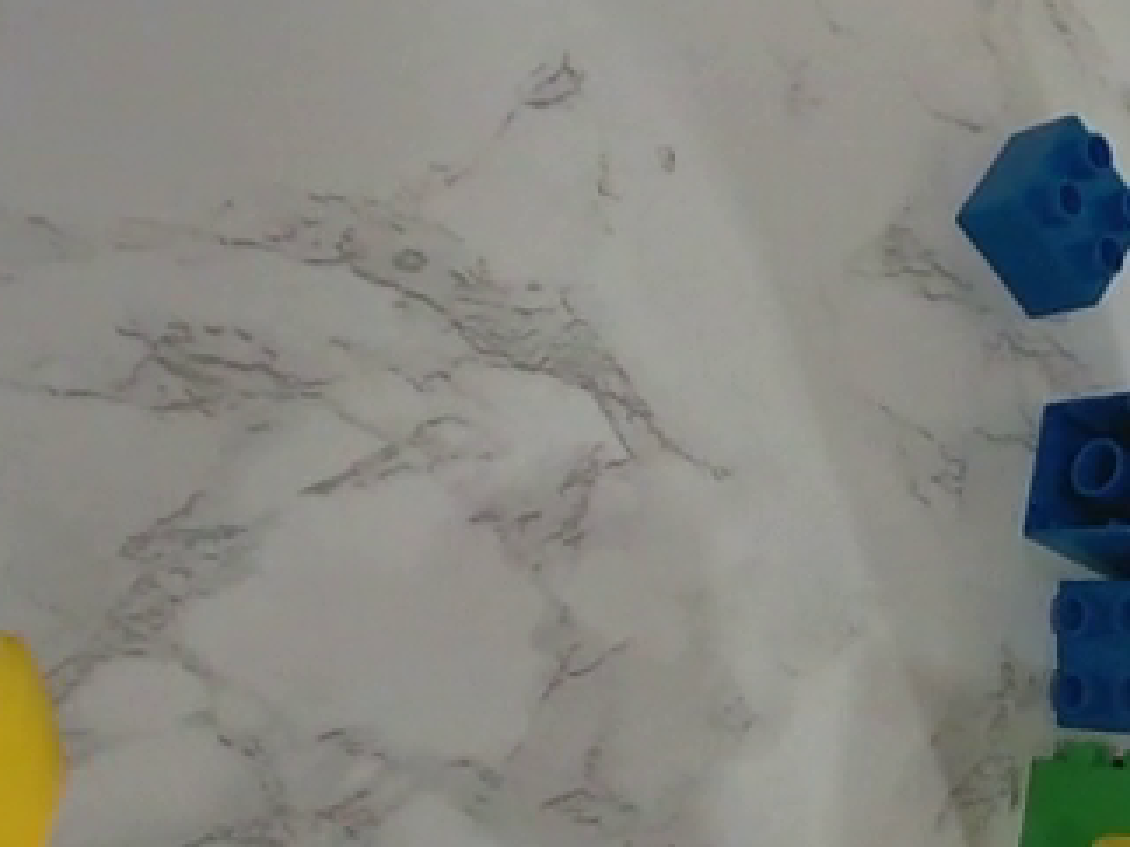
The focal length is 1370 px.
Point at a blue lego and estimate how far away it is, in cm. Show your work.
Position in the image: (1054, 222)
Edge pixels: (1005, 147), (1107, 280)
Apparent span = sqrt((1107 - 1005)^2 + (280 - 147)^2) = 168 px
Actual span ≈ 3.8 cm
Depth = focal length * actual span / apparent span = 1370 * 3.8 / 168 = 31.0 cm
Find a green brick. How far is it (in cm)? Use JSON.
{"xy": [1093, 792], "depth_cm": 27.8}
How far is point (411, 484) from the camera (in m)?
0.221
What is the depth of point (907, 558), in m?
0.280
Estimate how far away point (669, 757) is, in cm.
24.0
